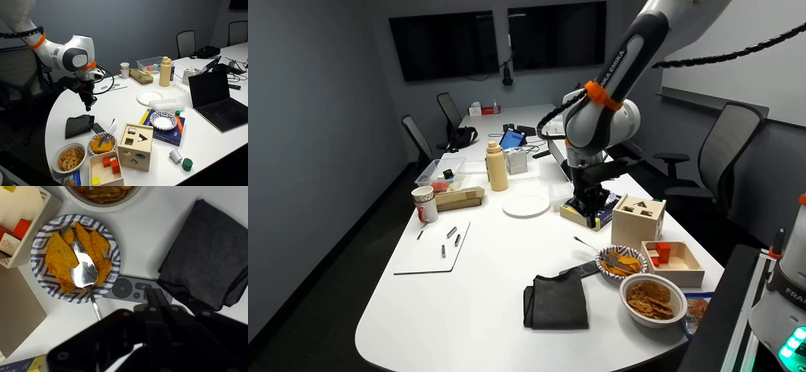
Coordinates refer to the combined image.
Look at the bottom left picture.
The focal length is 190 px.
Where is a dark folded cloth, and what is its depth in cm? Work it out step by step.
Pixel: (211, 253)
Edge pixels: (180, 302), (238, 222)
Span in the image = √((238 − 180)² + (302 − 222)²) = 99 px
True span ≈ 17.0 cm
Distance from the camera = focal length × true span / span in the image = 190 × 17.0 / 99 = 32.6 cm
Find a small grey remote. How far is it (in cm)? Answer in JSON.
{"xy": [122, 288], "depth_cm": 35.7}
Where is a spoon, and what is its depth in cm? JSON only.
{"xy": [85, 271], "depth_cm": 33.0}
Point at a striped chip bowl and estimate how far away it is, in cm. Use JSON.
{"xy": [114, 261], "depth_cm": 31.9}
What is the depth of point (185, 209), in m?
0.33
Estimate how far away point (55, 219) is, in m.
0.31
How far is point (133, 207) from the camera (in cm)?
33.2
